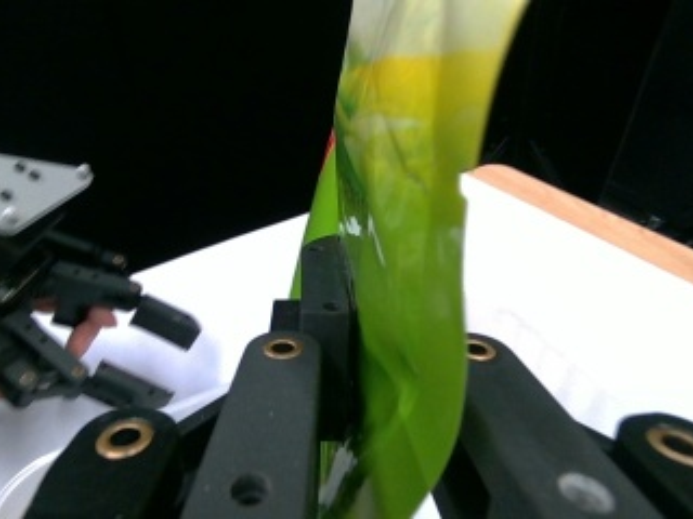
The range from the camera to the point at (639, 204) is 1419 millimeters.
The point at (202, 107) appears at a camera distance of 892 millimeters.
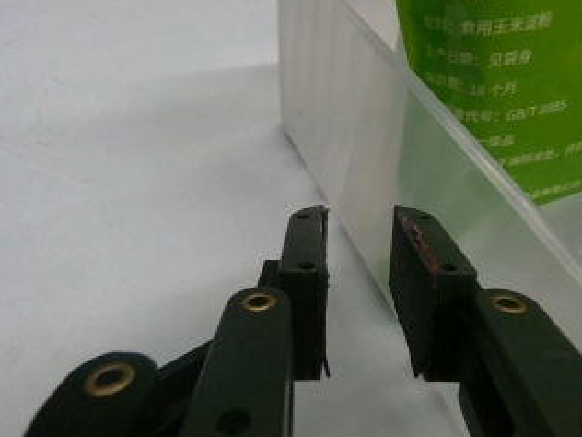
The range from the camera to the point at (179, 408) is 65 millimeters.
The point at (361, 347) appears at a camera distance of 152 millimeters.
